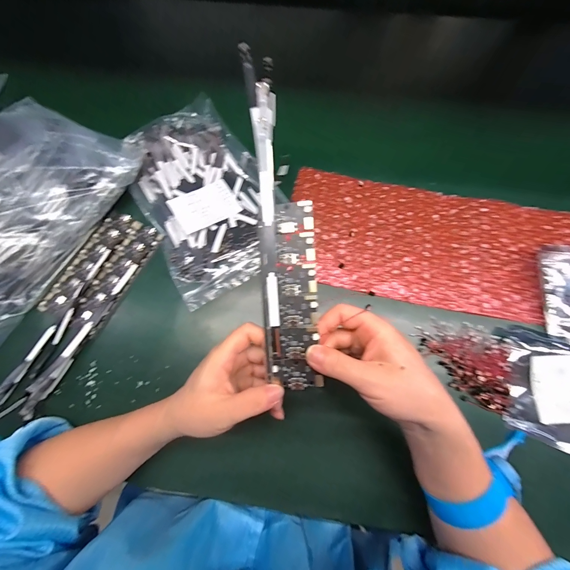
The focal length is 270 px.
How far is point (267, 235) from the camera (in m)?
0.180
